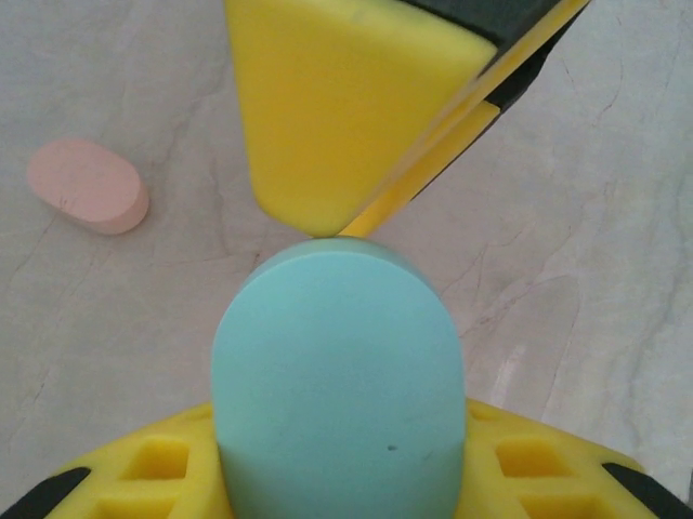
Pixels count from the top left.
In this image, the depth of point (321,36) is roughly 5 centimetres.
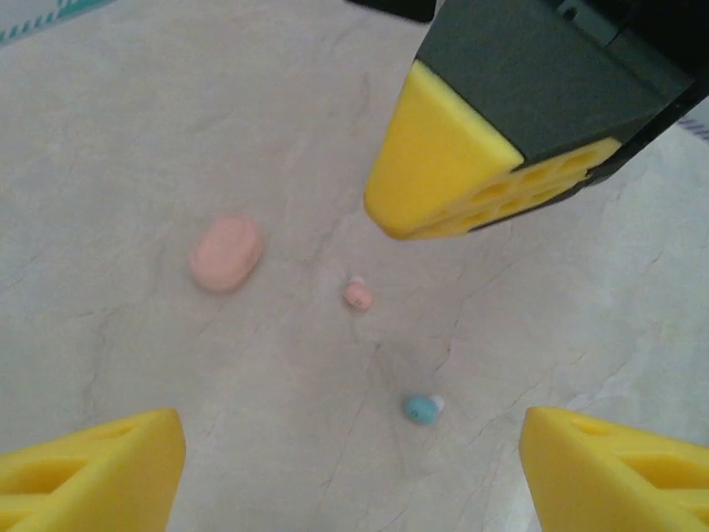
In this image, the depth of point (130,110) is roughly 38 centimetres.
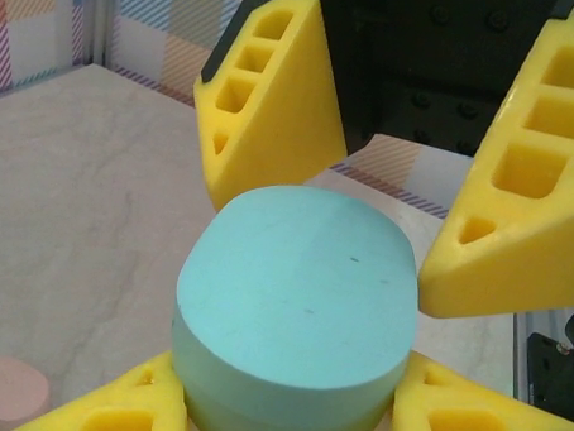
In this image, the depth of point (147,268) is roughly 49 centimetres.
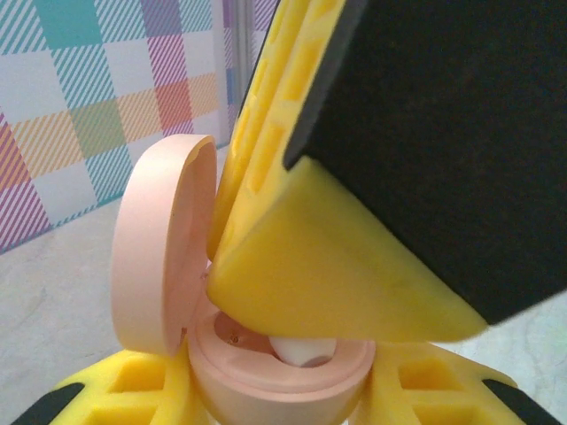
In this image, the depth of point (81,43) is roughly 54 centimetres.
